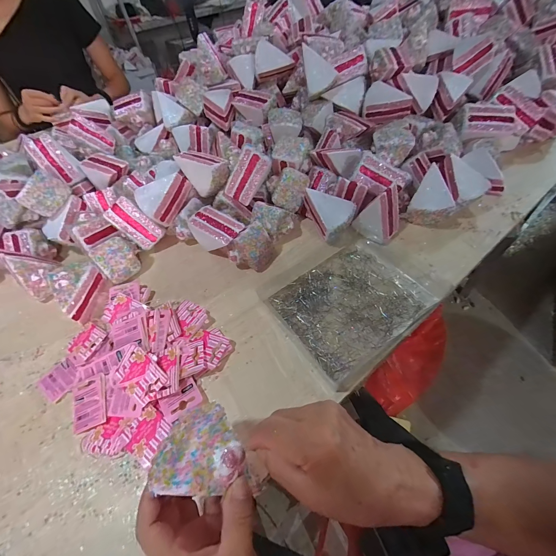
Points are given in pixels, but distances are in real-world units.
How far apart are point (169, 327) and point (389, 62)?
25.38 inches

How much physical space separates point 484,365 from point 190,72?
1.72 metres

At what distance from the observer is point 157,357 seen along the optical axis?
0.36 m

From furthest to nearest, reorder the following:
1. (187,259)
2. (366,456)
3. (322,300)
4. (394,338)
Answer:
(187,259), (322,300), (394,338), (366,456)

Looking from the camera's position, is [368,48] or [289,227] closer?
[289,227]

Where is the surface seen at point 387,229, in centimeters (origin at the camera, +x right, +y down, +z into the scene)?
(18.3, -8.0, 45.8)

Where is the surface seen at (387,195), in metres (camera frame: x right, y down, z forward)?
(0.168, -0.127, 0.423)

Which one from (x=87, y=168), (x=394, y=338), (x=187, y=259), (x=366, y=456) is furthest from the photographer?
(x=87, y=168)

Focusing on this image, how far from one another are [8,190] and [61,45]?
0.94 metres

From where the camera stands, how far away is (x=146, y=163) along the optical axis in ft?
1.99

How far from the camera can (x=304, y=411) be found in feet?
0.70

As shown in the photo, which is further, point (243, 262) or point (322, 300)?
point (243, 262)

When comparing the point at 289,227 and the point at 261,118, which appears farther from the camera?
the point at 261,118

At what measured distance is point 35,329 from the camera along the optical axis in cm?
43.6

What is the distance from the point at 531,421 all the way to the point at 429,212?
4.694 ft

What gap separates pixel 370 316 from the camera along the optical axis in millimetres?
387

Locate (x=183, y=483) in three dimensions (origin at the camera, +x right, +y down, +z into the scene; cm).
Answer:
(-6.9, 15.0, 20.1)

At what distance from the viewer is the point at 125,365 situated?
0.35 metres

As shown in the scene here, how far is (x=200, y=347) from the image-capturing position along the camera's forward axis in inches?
14.62

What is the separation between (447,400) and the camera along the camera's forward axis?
1.22m

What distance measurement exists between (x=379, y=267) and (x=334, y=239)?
88 millimetres

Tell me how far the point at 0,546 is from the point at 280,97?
86.7 cm

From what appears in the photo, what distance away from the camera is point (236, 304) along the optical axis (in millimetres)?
427
